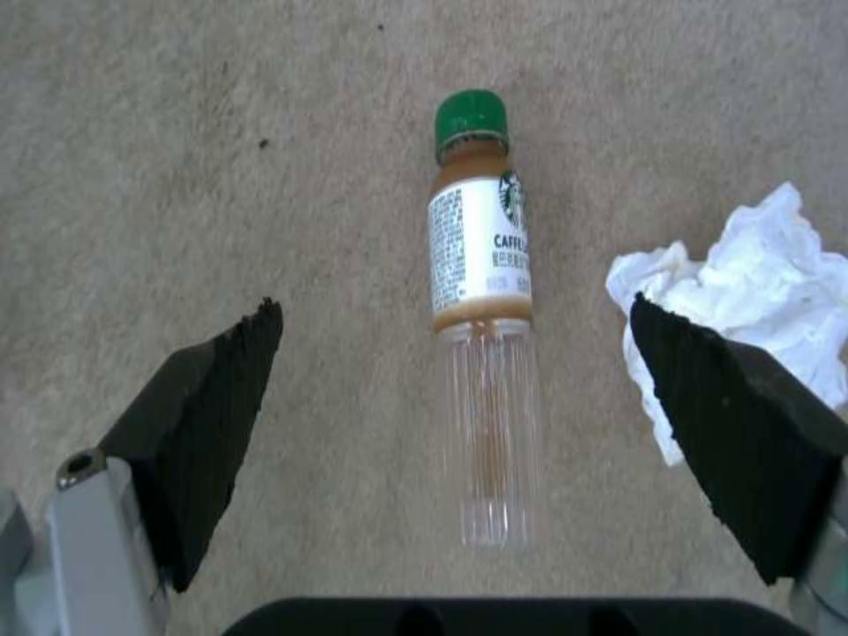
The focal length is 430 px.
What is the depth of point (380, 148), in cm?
25.8
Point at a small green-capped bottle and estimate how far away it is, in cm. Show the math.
Position in the image: (481, 336)
Edge pixels: (433, 321), (532, 315)
Size in pixels = √((532 - 433)² + (321 - 315)²) = 99 px
True size ≈ 4.8 cm
Depth = focal length × true size / size in pixels = 430 × 4.8 / 99 = 20.8 cm
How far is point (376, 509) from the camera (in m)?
0.235
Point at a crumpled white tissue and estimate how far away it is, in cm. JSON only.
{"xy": [760, 283], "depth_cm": 20.5}
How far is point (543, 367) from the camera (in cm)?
23.4
